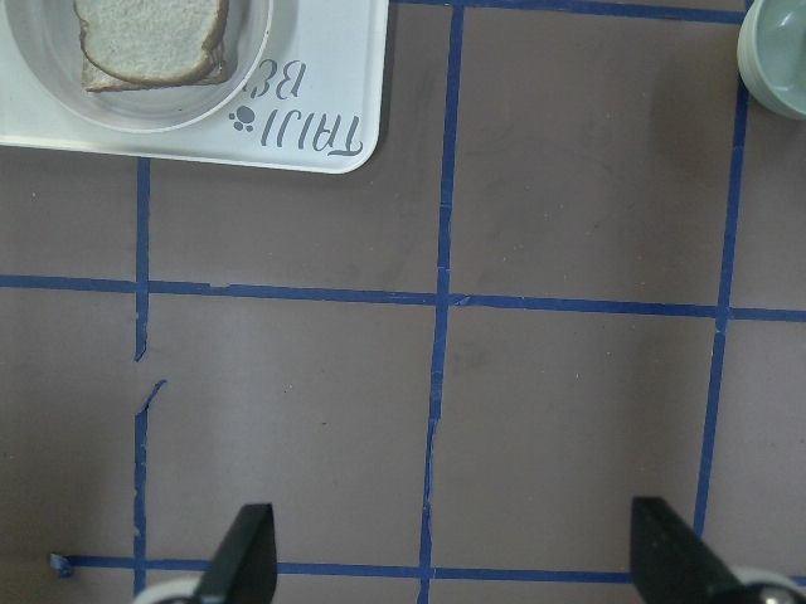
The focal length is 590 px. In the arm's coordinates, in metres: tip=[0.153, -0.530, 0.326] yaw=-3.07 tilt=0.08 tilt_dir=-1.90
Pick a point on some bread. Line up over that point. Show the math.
Bread: at (144, 43)
Spot straight below the gripper: (409, 357)
Error right in the picture: about -0.187 m
Error up in the picture: about 0.238 m
Picture right, in the arm's axes = (cos(yaw), sin(yaw)) = (cos(-3.07), sin(-3.07)) = (-0.997, -0.072)
Picture up, in the arm's axes = (-sin(yaw), cos(yaw)) = (0.072, -0.997)
Move = error right * picture right + error up * picture up = -0.187 * (-0.997, -0.072) + 0.238 * (0.072, -0.997) = (0.204, -0.224) m
New position = tip + move = (0.153, -0.530) + (0.204, -0.224) = (0.357, -0.754) m
Distance to move = sqrt(0.204^2 + (-0.224)^2) = 0.303 m
Already lined up (within 0.02 m)? 0.303 >= 0.02, so no
